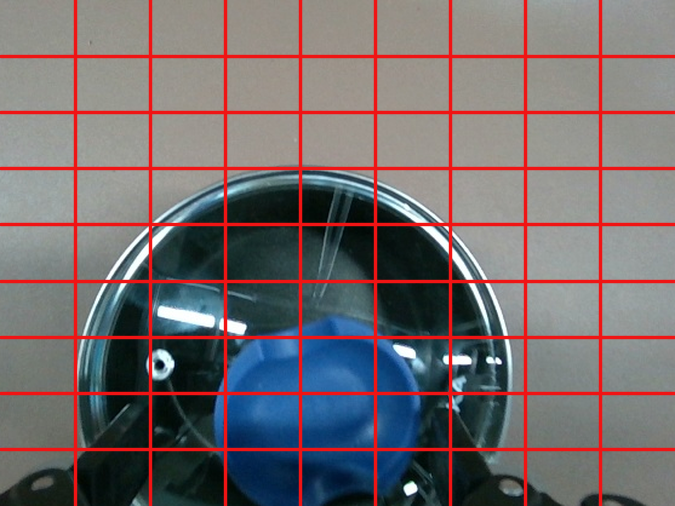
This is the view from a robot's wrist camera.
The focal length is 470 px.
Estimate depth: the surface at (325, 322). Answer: 13.9 centimeters
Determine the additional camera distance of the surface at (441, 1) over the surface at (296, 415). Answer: 15.8 centimeters
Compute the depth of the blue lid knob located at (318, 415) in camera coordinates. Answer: 13.7 centimeters
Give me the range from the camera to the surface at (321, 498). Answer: 13.5 centimeters
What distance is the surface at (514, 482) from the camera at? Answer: 10.6 centimeters
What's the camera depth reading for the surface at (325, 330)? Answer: 13.8 centimeters
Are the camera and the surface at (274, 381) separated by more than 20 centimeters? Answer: No
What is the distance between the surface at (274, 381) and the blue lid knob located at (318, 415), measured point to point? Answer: 1.7 centimeters
